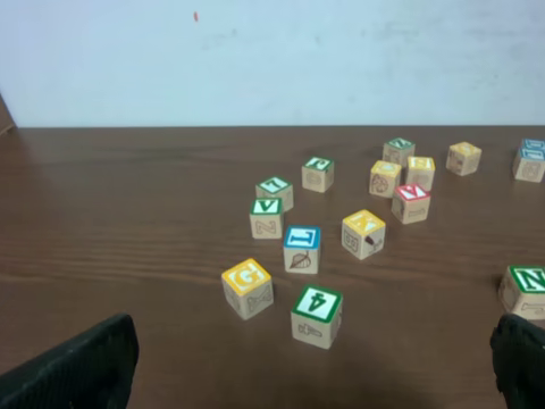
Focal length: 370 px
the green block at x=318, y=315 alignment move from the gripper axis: right by 0.2 inches and down by 4.4 inches
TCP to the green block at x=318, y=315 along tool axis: 5.1 inches
